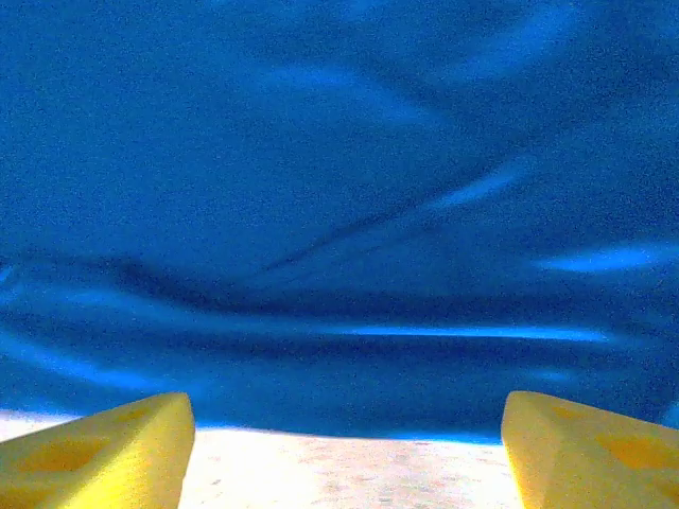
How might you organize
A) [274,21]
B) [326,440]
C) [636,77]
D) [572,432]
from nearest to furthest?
[572,432] → [636,77] → [274,21] → [326,440]

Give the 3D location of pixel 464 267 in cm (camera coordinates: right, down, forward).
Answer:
(5.1, 0.4, 17.4)

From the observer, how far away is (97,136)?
0.23 metres

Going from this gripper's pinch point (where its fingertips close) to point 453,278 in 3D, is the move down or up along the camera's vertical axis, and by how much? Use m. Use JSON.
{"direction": "up", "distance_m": 0.026}

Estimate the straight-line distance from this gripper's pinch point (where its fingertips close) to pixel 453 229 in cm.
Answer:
10.3

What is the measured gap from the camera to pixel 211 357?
0.23m

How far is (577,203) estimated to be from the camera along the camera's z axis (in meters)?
0.15

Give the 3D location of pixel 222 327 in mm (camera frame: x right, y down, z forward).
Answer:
(-64, 37, 225)

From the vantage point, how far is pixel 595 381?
16.2 centimetres

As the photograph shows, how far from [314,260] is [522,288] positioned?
0.302ft

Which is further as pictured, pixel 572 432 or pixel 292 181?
pixel 292 181

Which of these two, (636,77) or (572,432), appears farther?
(636,77)

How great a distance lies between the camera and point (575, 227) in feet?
0.51

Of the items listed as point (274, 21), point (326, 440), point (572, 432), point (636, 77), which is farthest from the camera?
point (326, 440)

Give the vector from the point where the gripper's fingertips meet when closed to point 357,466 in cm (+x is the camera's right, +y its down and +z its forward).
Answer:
(0.7, 7.1, 11.8)

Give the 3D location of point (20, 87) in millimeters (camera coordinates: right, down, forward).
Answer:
(-193, -103, 248)

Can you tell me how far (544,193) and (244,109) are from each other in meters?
0.14

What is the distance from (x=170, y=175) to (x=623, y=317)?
218mm

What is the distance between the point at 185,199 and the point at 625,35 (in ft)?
0.66

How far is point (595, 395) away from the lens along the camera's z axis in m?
0.16

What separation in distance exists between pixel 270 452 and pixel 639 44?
0.25 metres

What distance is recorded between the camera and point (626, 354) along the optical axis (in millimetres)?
157

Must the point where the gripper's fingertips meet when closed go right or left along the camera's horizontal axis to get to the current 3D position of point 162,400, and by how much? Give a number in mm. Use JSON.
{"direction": "left", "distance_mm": 38}

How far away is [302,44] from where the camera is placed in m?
0.18

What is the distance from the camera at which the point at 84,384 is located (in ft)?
0.91

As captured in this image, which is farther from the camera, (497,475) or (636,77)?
(497,475)

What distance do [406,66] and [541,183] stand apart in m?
0.07
